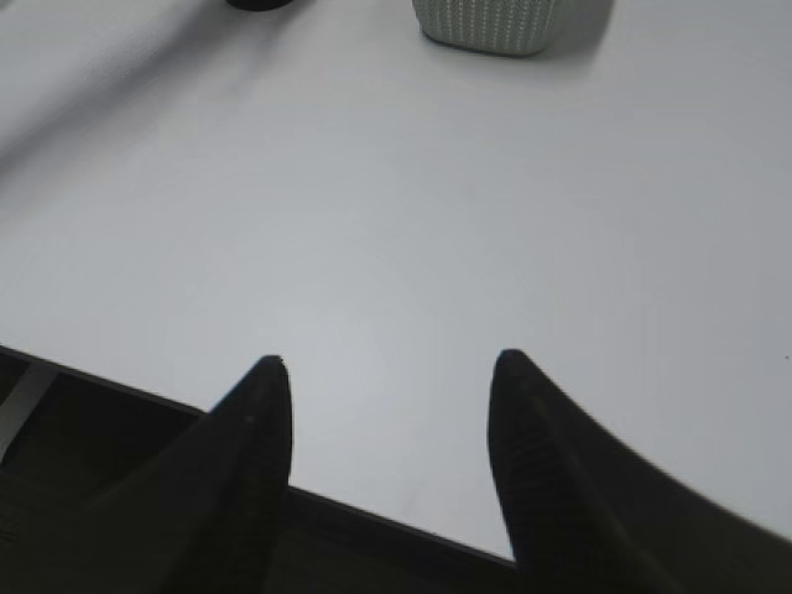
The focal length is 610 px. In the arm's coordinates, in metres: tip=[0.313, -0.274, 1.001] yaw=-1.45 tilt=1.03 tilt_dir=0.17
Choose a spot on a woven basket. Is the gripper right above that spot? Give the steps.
Woven basket: pixel (512, 27)
Going straight down, the gripper lands at: (419, 574)
Gap right in the image ~ 0.092 m
Gap up in the image ~ 0.393 m
Image right, in the arm's axes = (cos(yaw), sin(yaw)) = (cos(-1.45), sin(-1.45)) = (0.121, -0.993)
Image up, in the arm's axes = (-sin(yaw), cos(yaw)) = (0.993, 0.121)
Move = gap right * image right + gap up * image up = 0.092 * (0.121, -0.993) + 0.393 * (0.993, 0.121) = (0.401, -0.044) m
New position = tip + move = (0.313, -0.274) + (0.401, -0.044) = (0.714, -0.318) m
Length of the move = sqrt(0.401**2 + (-0.044)**2) = 0.403 m
Lined up (within 0.02 m)? 0.403 >= 0.02, so no
